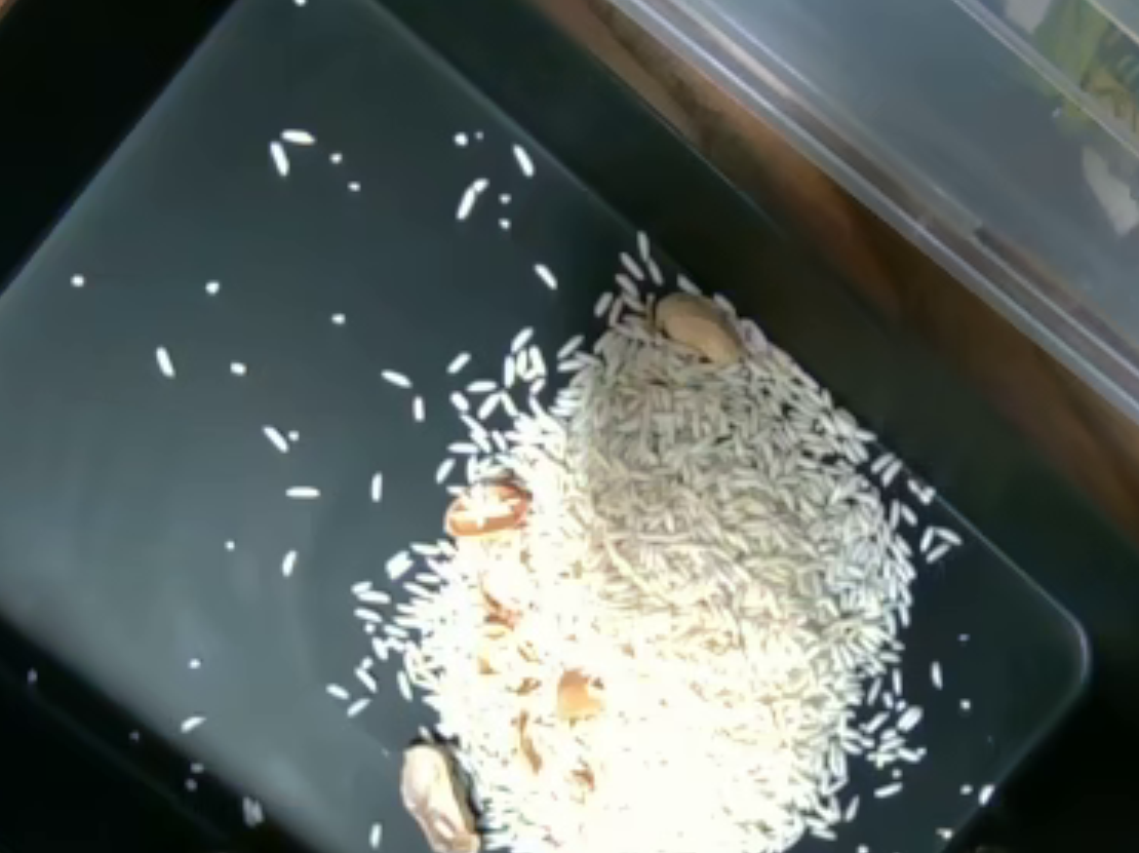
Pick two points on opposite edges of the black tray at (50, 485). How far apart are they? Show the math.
Actual span ≈ 17.8 cm
Edge pixels: (246, 849), (754, 214)
Span in pixels = √((754 - 246)² + (849 - 214)²) = 813 px
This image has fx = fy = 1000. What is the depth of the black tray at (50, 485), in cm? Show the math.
Depth = focal length · actual span / span in pixels = 1000 · 17.8 / 813 = 21.9 cm
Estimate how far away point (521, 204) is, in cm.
22.0
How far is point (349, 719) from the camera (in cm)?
22.9
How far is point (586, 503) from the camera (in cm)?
22.5
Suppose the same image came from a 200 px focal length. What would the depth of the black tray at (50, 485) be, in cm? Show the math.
Depth = focal length · actual span / span in pixels = 200 · 17.8 / 813 = 4.4 cm
